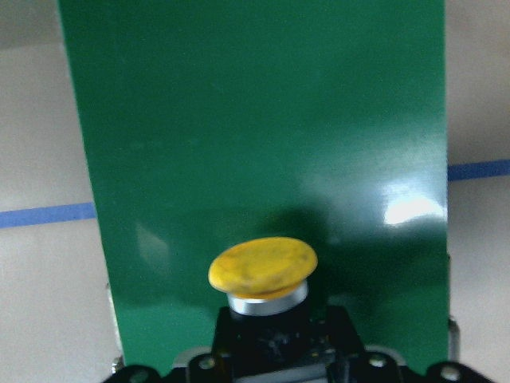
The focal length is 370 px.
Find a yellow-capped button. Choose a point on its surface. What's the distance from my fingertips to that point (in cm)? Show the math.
Where the fingertips would meet: at (285, 325), depth: about 16.0 cm
Yellow-capped button: at (264, 267), depth: about 13.3 cm
Forward = object depth - fingertip depth = 13.3 - 16.0 = -2.7 cm
Right of the fingertips: about -1.0 cm
Down from the fingertips: about -3.1 cm
Total distance = sqrt(forward^2 + right^2 + down^2) = sqrt((-2.7)^2 + (-1.0)^2 + (-3.1)^2) = 4.2 cm
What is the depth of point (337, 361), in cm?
12.7
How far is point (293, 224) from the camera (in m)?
0.15
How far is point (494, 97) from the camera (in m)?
0.23
